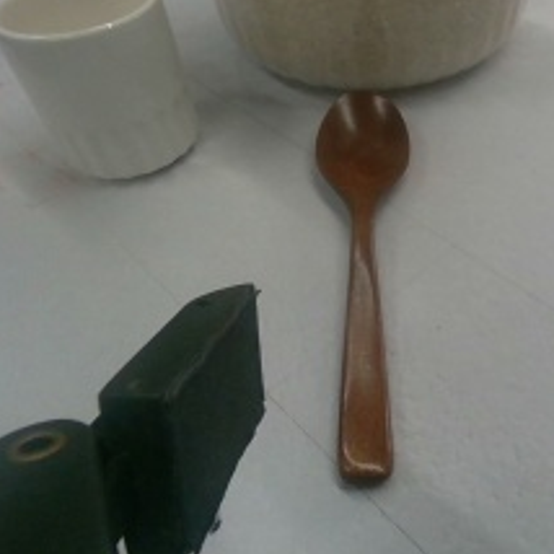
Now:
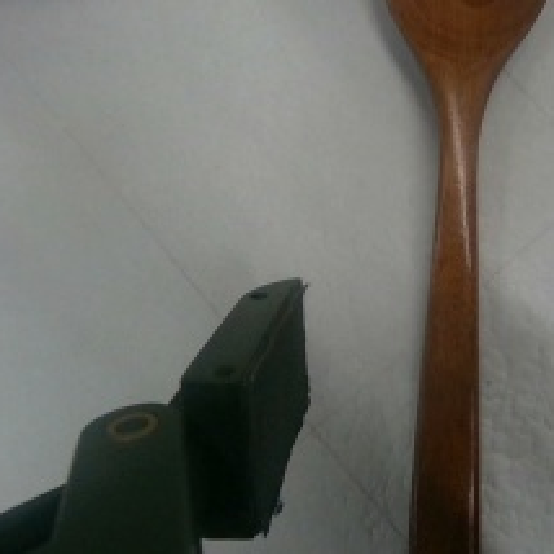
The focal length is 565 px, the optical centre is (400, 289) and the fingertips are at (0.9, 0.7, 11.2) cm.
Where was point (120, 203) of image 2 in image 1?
[148, 276]
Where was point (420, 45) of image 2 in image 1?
[338, 184]
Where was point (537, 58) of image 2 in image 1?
[407, 197]
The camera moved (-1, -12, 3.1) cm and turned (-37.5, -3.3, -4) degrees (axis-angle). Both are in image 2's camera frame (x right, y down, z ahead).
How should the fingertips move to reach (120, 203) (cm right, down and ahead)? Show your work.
In image 1: (148, 276)
Lens distortion: small
Without the rotation = (148, 276) rotated by (37.5, 3.3, 4) degrees = (138, -183)
Parallax in y = -183 - 203 = -386 px
Pixels from centre = -183 - 289 = -472 px
Depth = (focal length * move down - pixels from centre * move ahead) / parallax = (565 * (-12) - (-472) * 3.1) / (-386) = (-6780 - (-1463.2)) / (-386) = -5316.8 / (-386) = 13.8 cm
Right of the camera = (x - centre x) * depth / focal length = (120 - 400) * 13.8 / 565 = -6.8 cm
Down from the camera = (y - centre y) * depth / focal length = (203 - 289) * 13.8 / 565 = -2.1 cm
From the fingertips = (right, down, depth) - fingertips = (-6.8, -2.1, 13.8) - (0.9, 0.7, 11.2) = (-7.7, -2.8, 2.6) cm
Would closing now pinch that exact spot? no
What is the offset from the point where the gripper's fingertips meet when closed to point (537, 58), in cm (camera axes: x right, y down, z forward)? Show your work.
In image 1: (407, 197)
Lens distortion: small
Without the rotation = (407, 197) rotated by (37.5, 3.3, 4) degrees = (478, -310)
Parallax in y = -310 - 58 = -368 px
Pixels from centre = -310 - 289 = -599 px
Depth = (focal length * move down - pixels from centre * move ahead) / parallax = (565 * (-12) - (-599) * 3.1) / (-368) = (-6780 - (-1856.9)) / (-368) = -4923.1 / (-368) = 13.4 cm
Right of the camera = (x - centre x) * depth / focal length = (537 - 400) * 13.4 / 565 = 3.2 cm
Down from the camera = (y - centre y) * depth / focal length = (58 - 289) * 13.4 / 565 = -5.5 cm
From the fingertips = (right, down, depth) - fingertips = (3.2, -5.5, 13.4) - (0.9, 0.7, 11.2) = (2.3, -6.2, 2.2) cm
Would closing now pinch that exact spot? no
